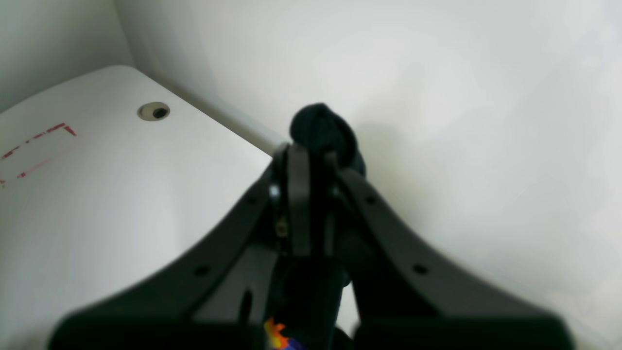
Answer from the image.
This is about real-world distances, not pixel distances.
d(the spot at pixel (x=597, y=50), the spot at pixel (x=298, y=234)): 443 millimetres.
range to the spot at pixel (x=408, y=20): 403 millimetres.
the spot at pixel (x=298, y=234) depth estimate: 99 millimetres.
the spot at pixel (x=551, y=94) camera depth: 356 millimetres.
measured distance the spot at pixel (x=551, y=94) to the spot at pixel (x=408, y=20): 222 millimetres.
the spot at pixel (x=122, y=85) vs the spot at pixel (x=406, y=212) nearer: The spot at pixel (x=406, y=212).
